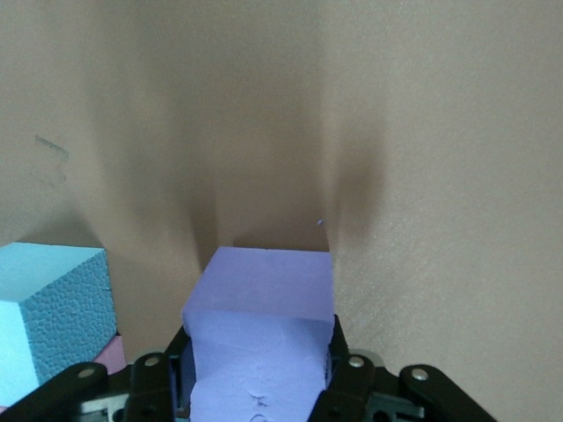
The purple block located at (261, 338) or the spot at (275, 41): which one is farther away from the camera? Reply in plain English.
I think the spot at (275, 41).
